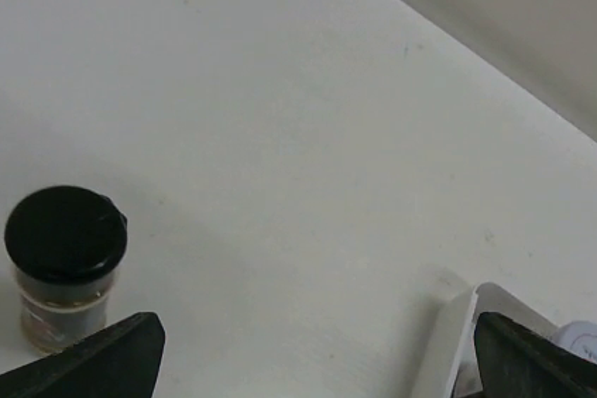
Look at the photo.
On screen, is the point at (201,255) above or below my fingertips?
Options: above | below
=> above
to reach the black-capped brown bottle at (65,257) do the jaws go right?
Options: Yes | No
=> No
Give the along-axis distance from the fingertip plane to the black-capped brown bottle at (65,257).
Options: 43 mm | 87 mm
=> 43 mm
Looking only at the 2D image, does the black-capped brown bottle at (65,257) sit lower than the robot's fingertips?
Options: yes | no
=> no
